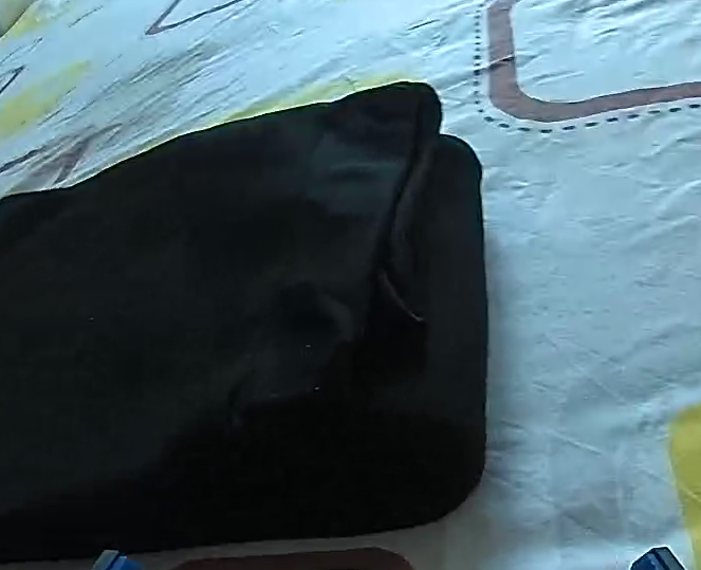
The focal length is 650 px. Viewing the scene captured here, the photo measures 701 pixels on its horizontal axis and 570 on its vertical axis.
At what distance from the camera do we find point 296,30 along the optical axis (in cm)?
57.4

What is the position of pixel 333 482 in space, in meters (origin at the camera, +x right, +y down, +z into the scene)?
(-0.005, 0.057, 0.183)

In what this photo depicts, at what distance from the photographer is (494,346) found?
0.768ft

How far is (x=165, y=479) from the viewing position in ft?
0.616

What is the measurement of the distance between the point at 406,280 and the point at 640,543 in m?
0.107

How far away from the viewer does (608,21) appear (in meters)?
0.404

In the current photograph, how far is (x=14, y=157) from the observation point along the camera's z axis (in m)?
0.630

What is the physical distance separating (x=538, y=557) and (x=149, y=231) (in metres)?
0.204

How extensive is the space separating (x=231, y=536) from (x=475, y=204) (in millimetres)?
148

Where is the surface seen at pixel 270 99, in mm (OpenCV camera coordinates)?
(-59, -137, 463)

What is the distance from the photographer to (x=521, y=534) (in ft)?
0.579

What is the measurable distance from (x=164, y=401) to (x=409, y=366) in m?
0.081

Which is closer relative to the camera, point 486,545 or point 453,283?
point 486,545

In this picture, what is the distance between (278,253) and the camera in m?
0.229

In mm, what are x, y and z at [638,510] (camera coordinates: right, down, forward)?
(85, 65, 169)

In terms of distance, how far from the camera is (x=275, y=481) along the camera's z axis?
7.29 inches

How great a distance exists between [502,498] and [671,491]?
53 mm

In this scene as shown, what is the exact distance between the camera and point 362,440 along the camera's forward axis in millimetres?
179

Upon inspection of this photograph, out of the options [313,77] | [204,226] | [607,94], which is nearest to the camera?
[204,226]

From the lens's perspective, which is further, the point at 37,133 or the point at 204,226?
the point at 37,133

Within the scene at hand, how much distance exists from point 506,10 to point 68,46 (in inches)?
32.24

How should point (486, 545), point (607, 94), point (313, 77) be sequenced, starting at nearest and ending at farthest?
point (486, 545), point (607, 94), point (313, 77)

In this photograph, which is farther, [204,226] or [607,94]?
[607,94]
